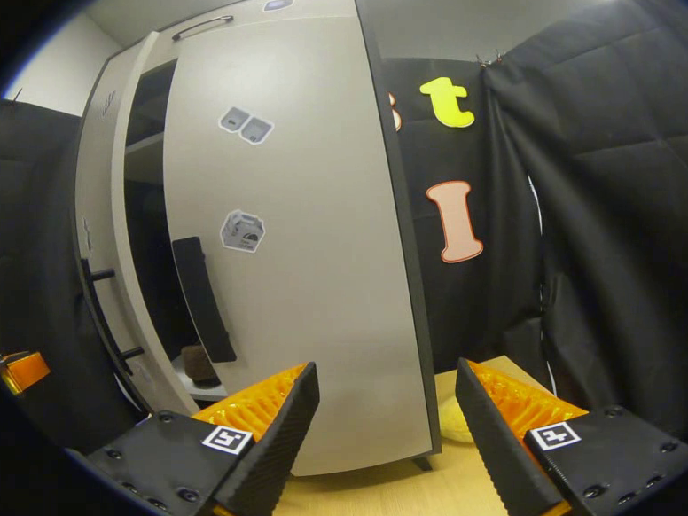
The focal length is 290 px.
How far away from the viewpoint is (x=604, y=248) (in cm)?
54.5

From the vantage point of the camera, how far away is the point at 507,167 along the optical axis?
0.90 metres

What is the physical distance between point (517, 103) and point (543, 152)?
0.26 m

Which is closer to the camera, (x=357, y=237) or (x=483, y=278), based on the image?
(x=357, y=237)

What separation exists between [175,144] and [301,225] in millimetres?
158

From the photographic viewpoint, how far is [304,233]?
0.25m

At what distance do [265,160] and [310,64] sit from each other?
139 mm

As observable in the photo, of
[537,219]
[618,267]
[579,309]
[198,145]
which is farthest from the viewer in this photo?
[537,219]

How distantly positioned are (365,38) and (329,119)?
149 mm

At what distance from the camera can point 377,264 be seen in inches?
10.34

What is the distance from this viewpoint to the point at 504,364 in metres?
0.74

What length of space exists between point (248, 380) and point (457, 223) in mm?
863

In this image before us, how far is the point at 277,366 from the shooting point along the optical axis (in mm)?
254

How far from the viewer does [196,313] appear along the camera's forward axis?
0.712 feet

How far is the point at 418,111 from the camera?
0.89 metres

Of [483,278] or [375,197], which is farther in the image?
[483,278]

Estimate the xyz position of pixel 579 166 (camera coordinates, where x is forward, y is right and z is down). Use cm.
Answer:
(57.0, 68.4, -30.7)

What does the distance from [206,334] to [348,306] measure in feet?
0.45

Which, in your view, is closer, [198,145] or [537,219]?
[198,145]

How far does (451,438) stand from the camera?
0.48 metres

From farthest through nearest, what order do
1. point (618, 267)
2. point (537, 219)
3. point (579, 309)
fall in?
point (537, 219) > point (579, 309) > point (618, 267)

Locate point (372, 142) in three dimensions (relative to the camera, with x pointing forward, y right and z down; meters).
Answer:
(0.254, 0.026, -0.129)

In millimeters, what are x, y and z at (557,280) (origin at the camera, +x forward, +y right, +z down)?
(802, 765, 104)
